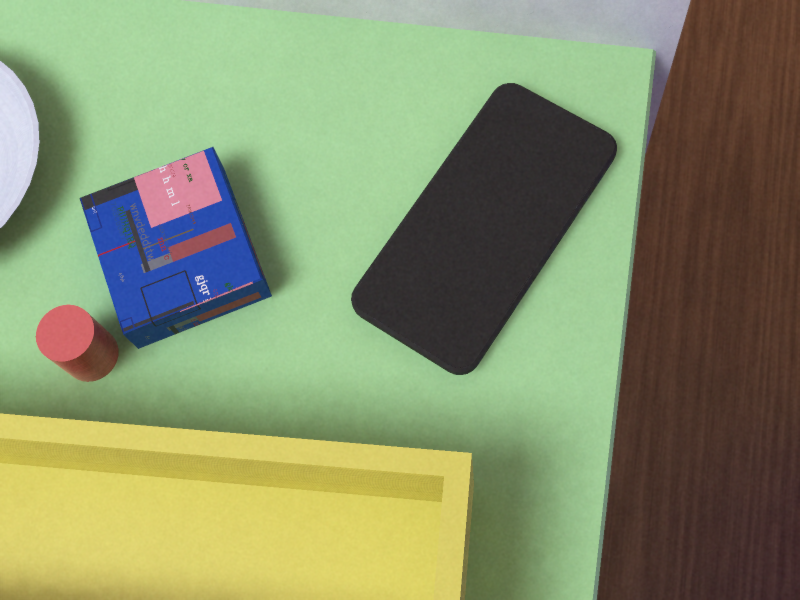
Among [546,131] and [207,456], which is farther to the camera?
[546,131]

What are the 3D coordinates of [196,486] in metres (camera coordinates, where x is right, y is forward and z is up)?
(-0.099, 0.546, -0.090)

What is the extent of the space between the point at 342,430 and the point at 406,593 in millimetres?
84

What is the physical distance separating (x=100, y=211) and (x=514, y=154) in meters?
0.21

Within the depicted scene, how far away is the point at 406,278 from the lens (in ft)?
1.86

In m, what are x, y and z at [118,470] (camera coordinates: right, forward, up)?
(-0.135, 0.542, -0.082)

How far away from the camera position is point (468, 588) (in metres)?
0.52

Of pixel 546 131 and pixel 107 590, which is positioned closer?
pixel 107 590

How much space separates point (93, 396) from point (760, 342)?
87.0 cm

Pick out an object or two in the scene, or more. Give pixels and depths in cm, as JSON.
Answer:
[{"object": "cylinder", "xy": [77, 343], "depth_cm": 53.8}, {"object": "box", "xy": [174, 248], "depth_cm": 56.2}]

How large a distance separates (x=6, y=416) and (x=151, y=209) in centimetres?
13.3

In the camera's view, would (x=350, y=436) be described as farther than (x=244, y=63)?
No

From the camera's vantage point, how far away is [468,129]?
0.59 metres

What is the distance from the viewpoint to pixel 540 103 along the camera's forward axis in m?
0.59

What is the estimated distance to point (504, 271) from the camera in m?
0.56

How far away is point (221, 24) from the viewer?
2.080ft

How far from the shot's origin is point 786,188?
1.30m

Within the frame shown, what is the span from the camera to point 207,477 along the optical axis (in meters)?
0.54
